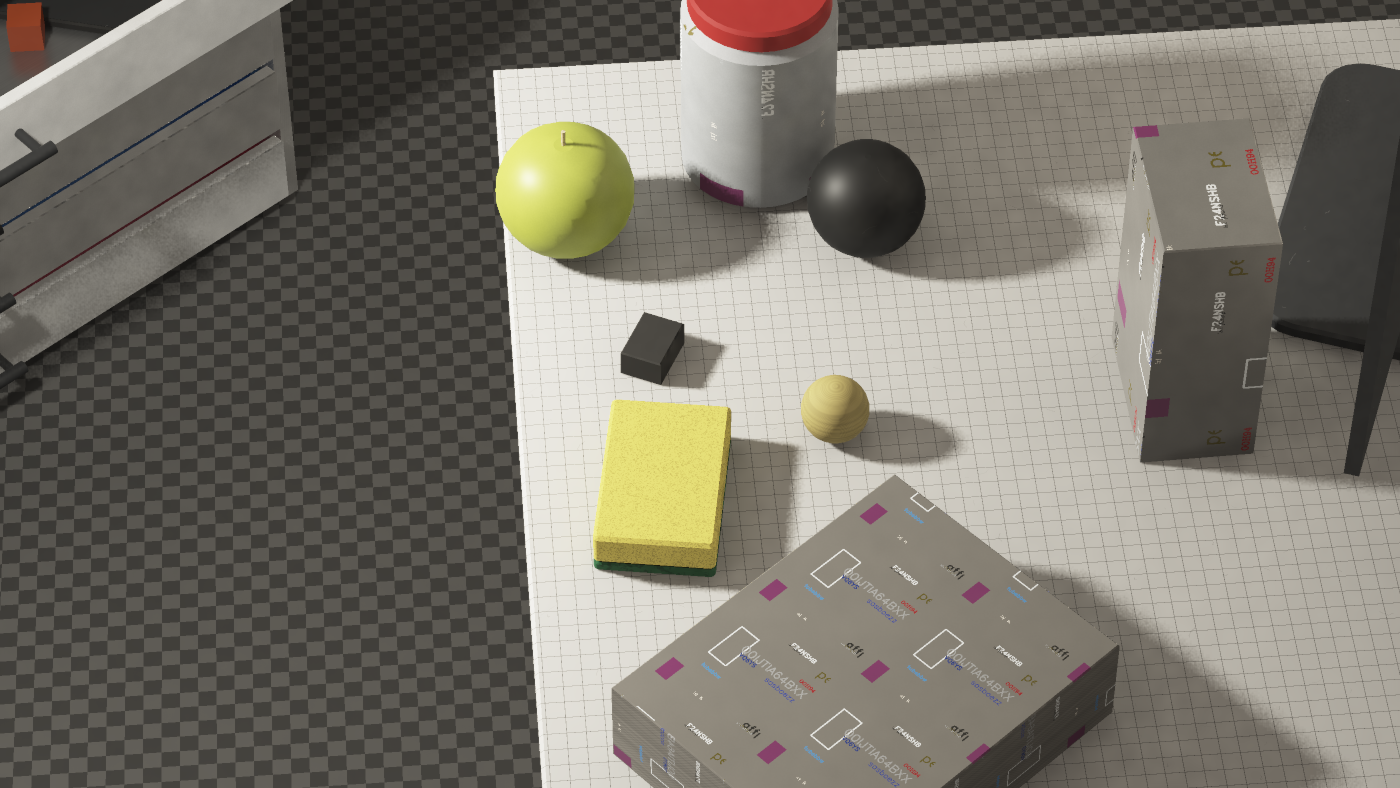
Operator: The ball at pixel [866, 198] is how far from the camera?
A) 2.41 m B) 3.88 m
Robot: A
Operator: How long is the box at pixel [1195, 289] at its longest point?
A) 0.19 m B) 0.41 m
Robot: A
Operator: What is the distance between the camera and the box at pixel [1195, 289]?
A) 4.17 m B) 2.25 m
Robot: B
